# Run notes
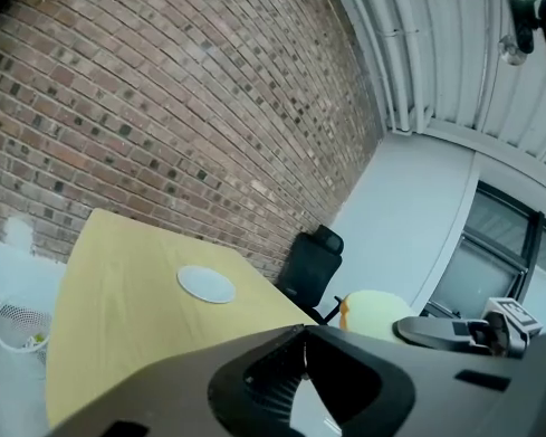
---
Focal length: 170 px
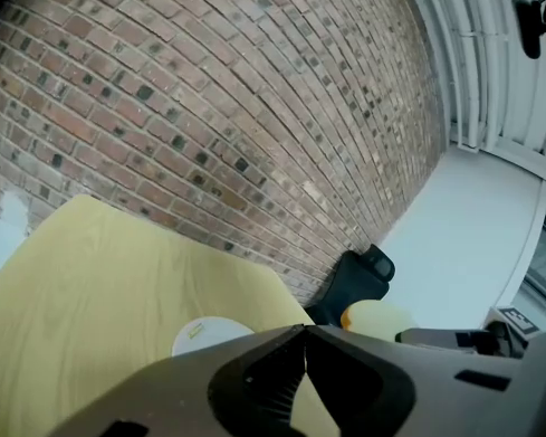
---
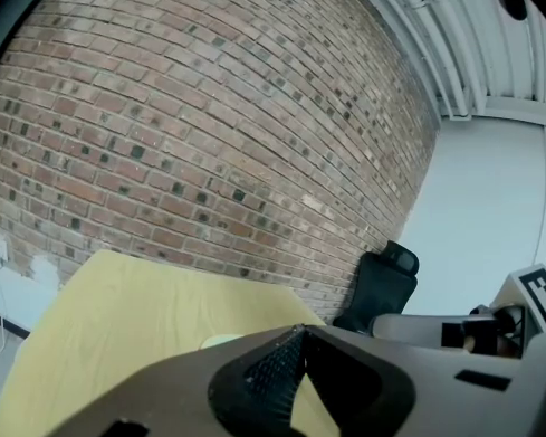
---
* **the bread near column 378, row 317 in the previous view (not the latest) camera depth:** 158 millimetres
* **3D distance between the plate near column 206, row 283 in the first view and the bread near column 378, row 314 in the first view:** 407 millimetres
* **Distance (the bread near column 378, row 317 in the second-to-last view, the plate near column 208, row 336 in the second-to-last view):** 238 millimetres
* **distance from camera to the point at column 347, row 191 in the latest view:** 872 millimetres
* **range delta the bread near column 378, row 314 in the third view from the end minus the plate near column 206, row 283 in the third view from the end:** -270 millimetres
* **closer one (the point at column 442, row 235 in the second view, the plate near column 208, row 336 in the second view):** the plate near column 208, row 336 in the second view
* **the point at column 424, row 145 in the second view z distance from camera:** 1022 millimetres
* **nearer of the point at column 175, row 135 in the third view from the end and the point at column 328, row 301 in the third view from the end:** the point at column 175, row 135 in the third view from the end
